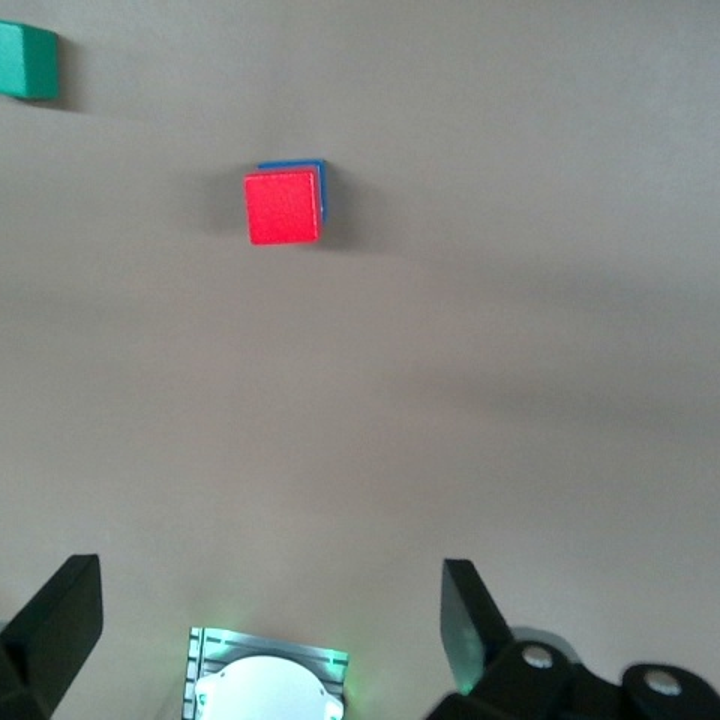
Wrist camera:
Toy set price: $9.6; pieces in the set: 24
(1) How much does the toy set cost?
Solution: The toy set costs $9.6.
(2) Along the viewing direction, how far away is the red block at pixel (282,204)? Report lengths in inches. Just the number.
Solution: 16.0
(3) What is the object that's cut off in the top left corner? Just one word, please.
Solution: Block
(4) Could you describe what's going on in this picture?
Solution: A camera looks down on a plain greyish surface where a red block sits on top of a blue one, with a green block partly in view at the upper left. Two black gripper fingers reach in from the bottom corners, and a white rounded object on a ridged, greenish-lit base sits between them at the bottom edge.
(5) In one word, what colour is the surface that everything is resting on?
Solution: Grey
